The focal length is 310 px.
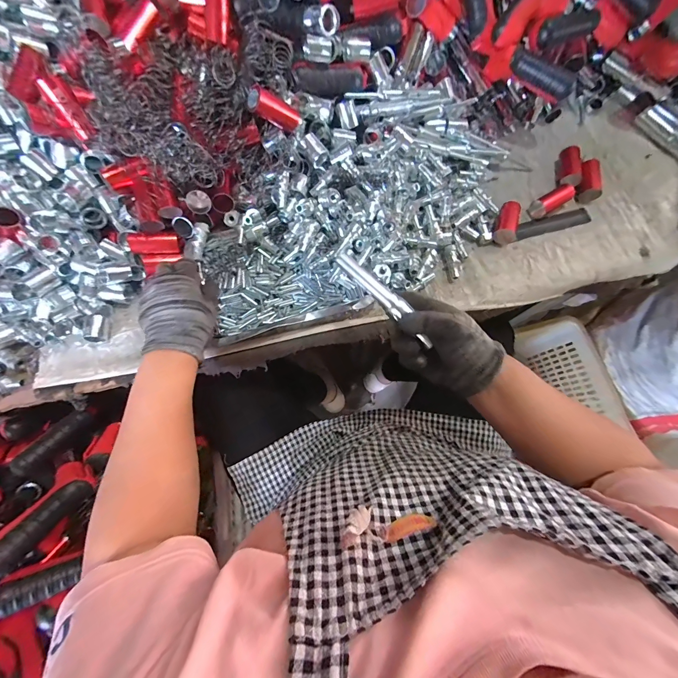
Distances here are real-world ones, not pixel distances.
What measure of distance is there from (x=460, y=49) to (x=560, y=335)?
714 millimetres

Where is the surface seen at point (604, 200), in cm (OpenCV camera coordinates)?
(43.8, -22.9, 51.5)

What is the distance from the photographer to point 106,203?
44.7 centimetres

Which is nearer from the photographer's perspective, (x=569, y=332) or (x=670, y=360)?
(x=670, y=360)

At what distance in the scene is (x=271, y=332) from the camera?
17.45 inches

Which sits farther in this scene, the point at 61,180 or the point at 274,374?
the point at 274,374

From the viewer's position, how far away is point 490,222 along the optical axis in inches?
19.87

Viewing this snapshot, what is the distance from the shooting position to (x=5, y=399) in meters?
0.42

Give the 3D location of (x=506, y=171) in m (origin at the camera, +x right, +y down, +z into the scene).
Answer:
(0.288, -0.288, 0.536)

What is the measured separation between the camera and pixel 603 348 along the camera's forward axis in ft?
2.56

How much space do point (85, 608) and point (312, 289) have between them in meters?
0.38

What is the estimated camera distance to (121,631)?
0.643ft

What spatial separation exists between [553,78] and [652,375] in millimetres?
615

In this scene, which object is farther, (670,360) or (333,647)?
(670,360)

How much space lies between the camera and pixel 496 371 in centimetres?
31.0

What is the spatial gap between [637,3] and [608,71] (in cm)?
8.8

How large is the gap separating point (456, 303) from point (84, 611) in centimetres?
49.6

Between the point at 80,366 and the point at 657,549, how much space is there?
60.8 centimetres

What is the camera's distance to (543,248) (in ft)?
1.60

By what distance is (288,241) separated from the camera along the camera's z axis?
17.69 inches

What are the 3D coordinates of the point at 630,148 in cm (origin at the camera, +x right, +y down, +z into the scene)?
(52.7, -34.5, 56.5)

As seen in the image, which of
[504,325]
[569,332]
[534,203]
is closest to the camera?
[534,203]

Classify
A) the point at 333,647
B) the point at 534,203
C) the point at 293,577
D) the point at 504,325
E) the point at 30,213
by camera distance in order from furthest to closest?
1. the point at 504,325
2. the point at 534,203
3. the point at 30,213
4. the point at 293,577
5. the point at 333,647
